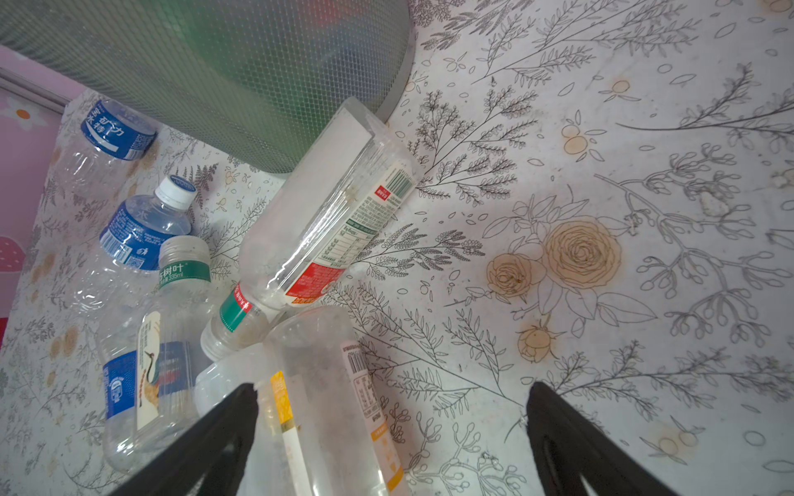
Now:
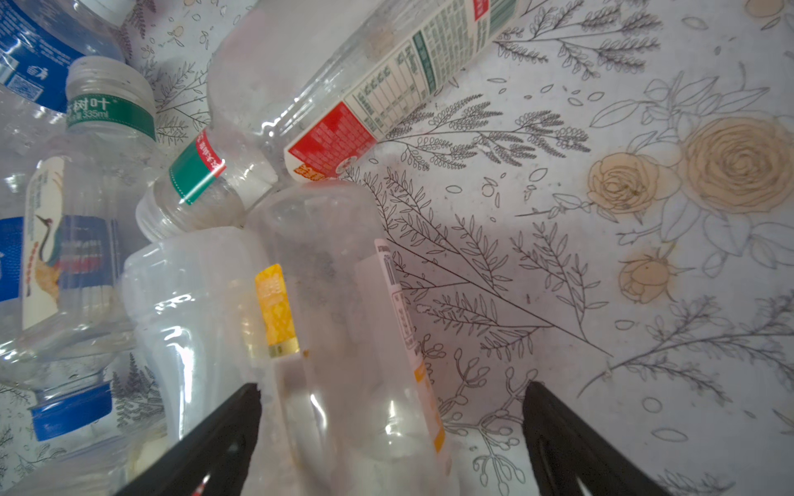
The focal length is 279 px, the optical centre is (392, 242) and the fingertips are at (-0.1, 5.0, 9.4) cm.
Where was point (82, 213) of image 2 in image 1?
[171, 340]
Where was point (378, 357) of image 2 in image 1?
[349, 425]
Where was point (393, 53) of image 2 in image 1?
[337, 232]
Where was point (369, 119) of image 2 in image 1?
[334, 263]
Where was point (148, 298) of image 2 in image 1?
[209, 401]
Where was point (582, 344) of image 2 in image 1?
[501, 398]
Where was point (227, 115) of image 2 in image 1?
[250, 277]
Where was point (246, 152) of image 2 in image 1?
[262, 296]
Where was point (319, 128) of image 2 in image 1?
[301, 278]
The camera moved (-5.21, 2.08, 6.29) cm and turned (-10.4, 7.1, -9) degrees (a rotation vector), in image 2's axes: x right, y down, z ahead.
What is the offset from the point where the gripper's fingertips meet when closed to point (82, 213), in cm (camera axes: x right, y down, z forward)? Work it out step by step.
In image 1: (171, 340)
Lens distortion: small, but non-square pixels can throw off triangulation
Estimated depth ≈ 13.0 cm
Right of the camera = (x - centre x) * depth / focal length = (82 - 392) * 13.0 / 279 = -14.4 cm
Down from the camera = (y - centre y) * depth / focal length = (213 - 242) * 13.0 / 279 = -1.4 cm
From the fingertips = (right, down, depth) - fingertips = (-14.4, -1.4, 13.0) - (-0.1, 5.0, 9.4) = (-14.3, -6.4, 3.6) cm
Is that point where the fingertips would close? no
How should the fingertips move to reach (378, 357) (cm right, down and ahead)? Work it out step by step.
In image 1: (349, 425)
Lens distortion: small
Without the rotation = (349, 425) rotated by (10.4, -7.1, 9) degrees = (296, 353)
Shift in x = 296 - 378 = -82 px
Pixels from centre = 296 - 392 = -96 px
Depth = (focal length * move right - pixels from centre * move ahead) / shift = (279 * (-5.21) - (-96) * 6.29) / (-82) = (-1453.59 - (-603.84)) / (-82) = -849.75 / (-82) = 10.4 cm
Right of the camera ≈ -0.5 cm
Down from the camera ≈ 4.0 cm
From the fingertips = (right, down, depth) - fingertips = (-0.5, 4.0, 10.4) - (-0.1, 5.0, 9.4) = (-0.4, -1.0, 1.0) cm
Is that point where the fingertips would close? maybe
